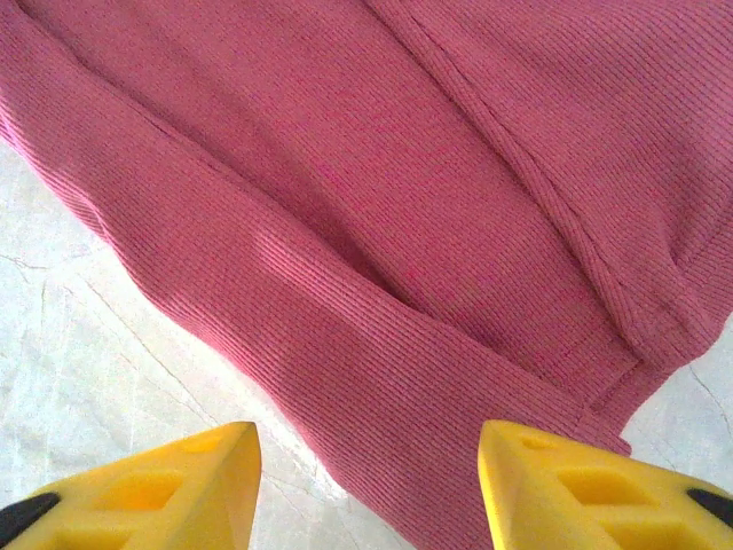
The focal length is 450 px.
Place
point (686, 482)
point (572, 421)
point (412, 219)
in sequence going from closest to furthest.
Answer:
point (686, 482) → point (572, 421) → point (412, 219)

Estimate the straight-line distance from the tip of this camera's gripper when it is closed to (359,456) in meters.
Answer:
0.051

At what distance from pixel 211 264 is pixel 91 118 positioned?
68 millimetres

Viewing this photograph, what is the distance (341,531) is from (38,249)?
15.6 centimetres

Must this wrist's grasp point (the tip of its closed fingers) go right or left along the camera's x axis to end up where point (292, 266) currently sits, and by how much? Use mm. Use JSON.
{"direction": "left", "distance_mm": 23}

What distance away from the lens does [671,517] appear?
57 mm

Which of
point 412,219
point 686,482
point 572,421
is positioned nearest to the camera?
point 686,482

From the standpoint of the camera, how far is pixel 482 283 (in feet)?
0.503

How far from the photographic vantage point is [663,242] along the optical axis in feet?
0.468

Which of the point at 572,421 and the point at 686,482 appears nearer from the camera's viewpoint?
the point at 686,482

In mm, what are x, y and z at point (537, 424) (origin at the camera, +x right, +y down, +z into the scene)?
(52, 43, 132)

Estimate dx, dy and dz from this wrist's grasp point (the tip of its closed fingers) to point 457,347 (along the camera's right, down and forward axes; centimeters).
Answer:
(2.7, -1.4, 4.2)

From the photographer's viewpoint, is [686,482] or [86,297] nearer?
[686,482]

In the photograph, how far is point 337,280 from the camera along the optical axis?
139mm

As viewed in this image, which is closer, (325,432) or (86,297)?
(325,432)

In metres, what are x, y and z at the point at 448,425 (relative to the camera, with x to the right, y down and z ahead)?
(0.026, 0.045, 0.134)

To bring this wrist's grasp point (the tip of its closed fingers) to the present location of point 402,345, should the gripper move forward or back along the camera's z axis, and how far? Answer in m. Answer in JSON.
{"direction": "forward", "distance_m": 0.043}

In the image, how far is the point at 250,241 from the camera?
145 millimetres

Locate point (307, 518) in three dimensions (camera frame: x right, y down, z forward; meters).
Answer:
(-0.019, 0.087, 0.161)

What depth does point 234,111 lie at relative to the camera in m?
0.163

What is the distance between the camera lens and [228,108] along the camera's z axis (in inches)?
6.43

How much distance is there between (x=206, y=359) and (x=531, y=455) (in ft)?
0.409

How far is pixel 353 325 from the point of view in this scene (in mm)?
138

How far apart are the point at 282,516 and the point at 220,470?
10.6 cm

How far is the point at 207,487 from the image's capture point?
2.61 inches

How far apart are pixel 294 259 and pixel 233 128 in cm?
5.9
